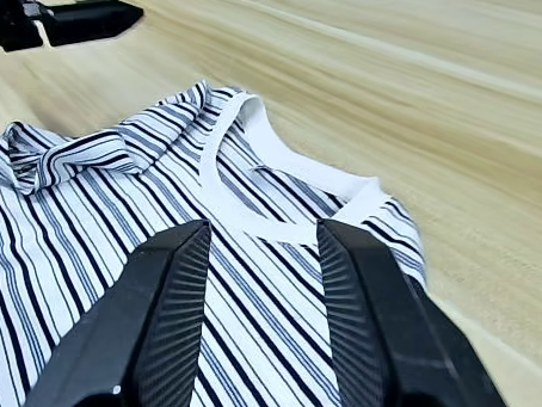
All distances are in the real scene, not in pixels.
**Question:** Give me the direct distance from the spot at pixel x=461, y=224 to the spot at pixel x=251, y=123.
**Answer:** 17.3 cm

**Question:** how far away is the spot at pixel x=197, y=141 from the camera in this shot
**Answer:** 29.6 cm

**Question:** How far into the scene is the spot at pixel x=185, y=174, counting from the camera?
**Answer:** 27.2 cm

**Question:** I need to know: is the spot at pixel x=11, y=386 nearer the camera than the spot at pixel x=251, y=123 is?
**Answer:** yes

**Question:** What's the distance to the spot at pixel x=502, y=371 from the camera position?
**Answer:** 16.6 cm

